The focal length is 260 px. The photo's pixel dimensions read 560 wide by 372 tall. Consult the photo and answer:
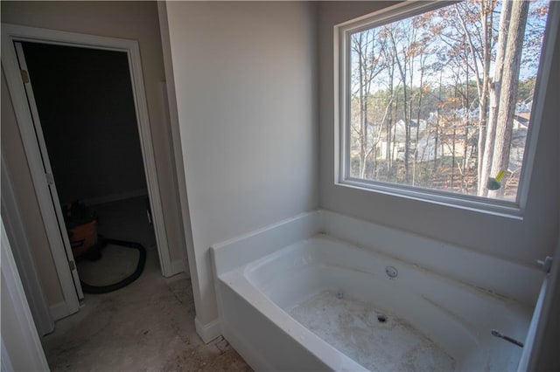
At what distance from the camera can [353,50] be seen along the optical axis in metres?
2.10

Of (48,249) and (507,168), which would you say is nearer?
(507,168)

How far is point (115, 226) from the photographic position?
384 centimetres

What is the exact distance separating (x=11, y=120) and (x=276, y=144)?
1799 millimetres

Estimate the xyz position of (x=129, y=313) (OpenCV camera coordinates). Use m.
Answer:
(-1.22, 1.03, 2.12)

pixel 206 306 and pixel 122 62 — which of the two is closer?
pixel 206 306

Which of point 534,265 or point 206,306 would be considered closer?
point 534,265

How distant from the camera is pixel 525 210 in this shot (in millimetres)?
1387

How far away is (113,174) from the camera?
5039 mm

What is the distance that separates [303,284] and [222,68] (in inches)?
66.8

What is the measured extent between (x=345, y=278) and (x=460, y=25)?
1882 millimetres

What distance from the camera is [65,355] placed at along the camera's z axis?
5.67 feet

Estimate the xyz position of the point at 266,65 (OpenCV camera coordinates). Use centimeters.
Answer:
(-10, -85, 185)

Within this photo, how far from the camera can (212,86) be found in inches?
63.9

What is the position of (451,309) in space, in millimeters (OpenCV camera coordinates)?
(1044, 756, 1604)

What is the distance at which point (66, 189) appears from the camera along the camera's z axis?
179 inches

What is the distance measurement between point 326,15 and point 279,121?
3.03 ft

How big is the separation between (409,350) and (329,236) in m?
1.00

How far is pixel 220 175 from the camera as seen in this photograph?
1.74 meters

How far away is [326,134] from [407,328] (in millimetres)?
1554

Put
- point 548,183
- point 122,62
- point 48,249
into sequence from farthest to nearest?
point 122,62
point 48,249
point 548,183

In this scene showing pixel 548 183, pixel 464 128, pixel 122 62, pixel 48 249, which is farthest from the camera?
pixel 122 62

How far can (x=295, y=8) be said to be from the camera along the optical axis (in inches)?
77.3
